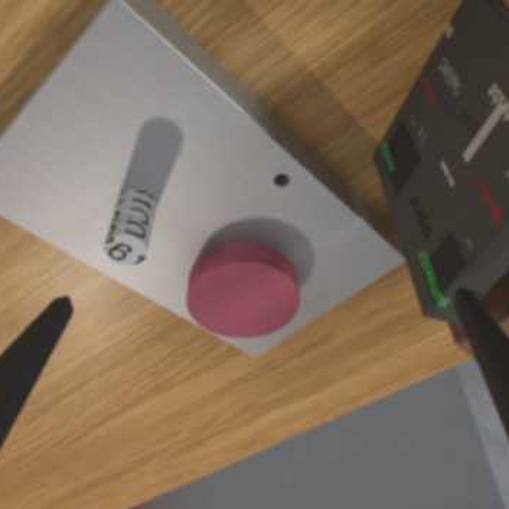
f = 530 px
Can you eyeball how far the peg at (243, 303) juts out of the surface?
1.2cm.
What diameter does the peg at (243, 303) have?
4.9cm.
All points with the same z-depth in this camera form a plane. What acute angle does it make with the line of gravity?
47 degrees.
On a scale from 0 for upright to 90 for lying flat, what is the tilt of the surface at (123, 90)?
90 degrees.
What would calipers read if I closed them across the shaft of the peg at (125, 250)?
1.5cm.
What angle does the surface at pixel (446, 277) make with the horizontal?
89 degrees.
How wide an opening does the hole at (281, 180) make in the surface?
0.6cm.
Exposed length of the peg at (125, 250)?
2.7cm.
